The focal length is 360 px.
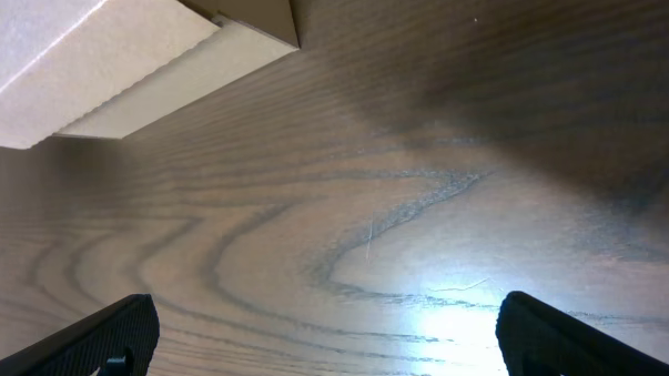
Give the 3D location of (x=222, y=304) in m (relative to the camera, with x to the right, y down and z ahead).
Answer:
(-0.080, 0.083, 0.253)

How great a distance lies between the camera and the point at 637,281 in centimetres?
14.1

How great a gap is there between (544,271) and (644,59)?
0.09 m

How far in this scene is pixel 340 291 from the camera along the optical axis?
0.675ft

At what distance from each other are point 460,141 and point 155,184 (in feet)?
0.76

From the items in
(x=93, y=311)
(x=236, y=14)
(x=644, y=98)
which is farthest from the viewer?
(x=93, y=311)

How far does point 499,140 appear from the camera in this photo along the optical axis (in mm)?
162

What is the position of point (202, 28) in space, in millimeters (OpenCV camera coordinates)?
(-57, -69, 153)

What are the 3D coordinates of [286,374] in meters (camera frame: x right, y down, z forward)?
(-0.031, 0.119, 0.228)

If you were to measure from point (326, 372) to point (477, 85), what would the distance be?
17.8 centimetres

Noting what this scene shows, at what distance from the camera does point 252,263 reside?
237 mm

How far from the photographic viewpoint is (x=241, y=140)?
0.24 meters

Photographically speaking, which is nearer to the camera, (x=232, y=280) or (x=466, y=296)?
(x=466, y=296)

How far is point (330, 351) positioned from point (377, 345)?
3.2 centimetres

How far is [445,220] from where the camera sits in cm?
17.5

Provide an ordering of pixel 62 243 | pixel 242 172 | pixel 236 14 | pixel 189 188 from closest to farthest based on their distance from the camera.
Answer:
pixel 236 14 < pixel 242 172 < pixel 189 188 < pixel 62 243

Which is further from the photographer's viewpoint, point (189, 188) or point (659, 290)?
point (189, 188)

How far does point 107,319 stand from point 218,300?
191 millimetres

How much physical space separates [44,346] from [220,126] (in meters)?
0.20

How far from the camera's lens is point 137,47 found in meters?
0.16

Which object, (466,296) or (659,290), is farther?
(466,296)

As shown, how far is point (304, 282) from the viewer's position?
217 mm

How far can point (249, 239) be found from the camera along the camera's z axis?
0.24 metres
